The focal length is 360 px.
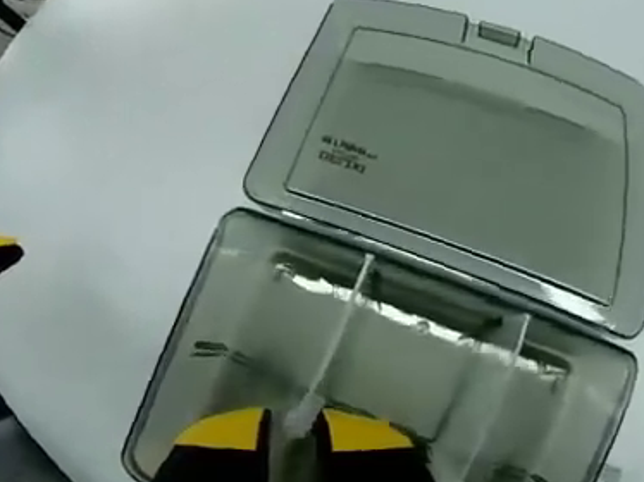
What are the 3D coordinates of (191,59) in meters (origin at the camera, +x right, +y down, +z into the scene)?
(-0.092, -0.135, 0.232)

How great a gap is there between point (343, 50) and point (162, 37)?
0.628 feet

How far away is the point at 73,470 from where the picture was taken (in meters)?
0.156

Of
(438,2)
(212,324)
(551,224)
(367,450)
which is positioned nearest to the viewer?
(367,450)

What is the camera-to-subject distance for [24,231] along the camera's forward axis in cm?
22.3

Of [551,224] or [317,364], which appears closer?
[551,224]

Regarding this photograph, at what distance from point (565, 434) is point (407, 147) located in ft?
0.481

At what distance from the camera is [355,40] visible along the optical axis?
0.514 ft

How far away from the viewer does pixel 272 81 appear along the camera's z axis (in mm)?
207

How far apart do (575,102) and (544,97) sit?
0.017m

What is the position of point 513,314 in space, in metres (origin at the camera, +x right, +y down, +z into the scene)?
(0.061, 0.022, 0.103)

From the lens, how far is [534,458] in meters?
0.120

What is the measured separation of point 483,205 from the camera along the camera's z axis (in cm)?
12.9

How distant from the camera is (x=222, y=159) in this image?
197 millimetres

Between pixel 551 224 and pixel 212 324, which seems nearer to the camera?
pixel 551 224

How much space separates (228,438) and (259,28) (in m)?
0.251

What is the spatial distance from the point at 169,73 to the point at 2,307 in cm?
23.4

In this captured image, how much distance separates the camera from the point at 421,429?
0.446ft

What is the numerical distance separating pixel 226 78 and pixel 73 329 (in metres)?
0.192

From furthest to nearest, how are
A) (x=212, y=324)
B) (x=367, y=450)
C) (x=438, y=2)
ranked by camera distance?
(x=438, y=2), (x=212, y=324), (x=367, y=450)

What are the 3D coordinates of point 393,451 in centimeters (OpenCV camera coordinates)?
(2.0, 5.3, 8.0)

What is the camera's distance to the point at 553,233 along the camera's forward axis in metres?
0.119
